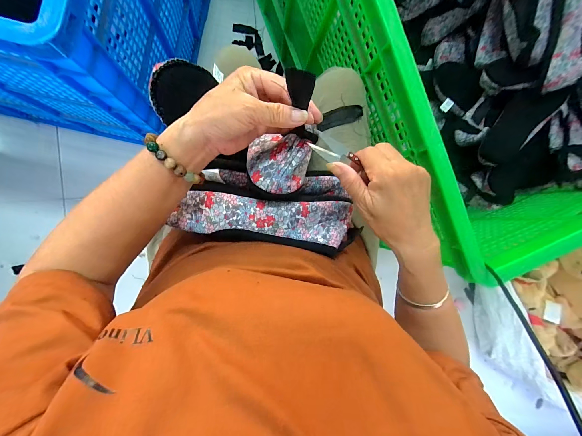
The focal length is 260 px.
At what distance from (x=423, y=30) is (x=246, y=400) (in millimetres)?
880

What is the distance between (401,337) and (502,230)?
450 mm

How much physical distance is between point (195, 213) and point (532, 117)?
0.74 metres

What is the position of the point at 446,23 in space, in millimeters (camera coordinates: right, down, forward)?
(395, -495, 669)

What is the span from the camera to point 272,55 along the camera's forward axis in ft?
2.84

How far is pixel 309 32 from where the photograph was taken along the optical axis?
1.934 ft

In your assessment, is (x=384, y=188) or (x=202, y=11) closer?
(x=384, y=188)

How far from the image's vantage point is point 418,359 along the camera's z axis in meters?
0.22

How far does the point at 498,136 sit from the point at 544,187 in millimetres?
211

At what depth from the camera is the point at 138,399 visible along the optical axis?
14.8 centimetres

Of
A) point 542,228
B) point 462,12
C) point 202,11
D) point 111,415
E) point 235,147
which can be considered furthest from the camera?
point 202,11

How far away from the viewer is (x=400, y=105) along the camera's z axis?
0.39 m

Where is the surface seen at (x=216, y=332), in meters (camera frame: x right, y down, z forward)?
(-0.052, 0.081, 0.185)

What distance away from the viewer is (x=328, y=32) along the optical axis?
0.52 meters

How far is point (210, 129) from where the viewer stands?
0.24 meters

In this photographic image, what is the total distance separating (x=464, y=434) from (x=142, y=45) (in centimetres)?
71.9

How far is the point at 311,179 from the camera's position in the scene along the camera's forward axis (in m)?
0.36

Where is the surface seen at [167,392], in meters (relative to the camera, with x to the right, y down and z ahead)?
(-0.073, 0.103, 0.155)

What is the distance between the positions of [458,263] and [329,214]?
22.4 centimetres

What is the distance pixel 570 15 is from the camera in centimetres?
53.0

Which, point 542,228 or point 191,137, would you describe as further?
point 542,228

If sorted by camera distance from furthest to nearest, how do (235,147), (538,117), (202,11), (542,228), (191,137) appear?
(202,11) > (538,117) > (542,228) > (235,147) > (191,137)

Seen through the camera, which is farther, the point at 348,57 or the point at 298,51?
the point at 298,51
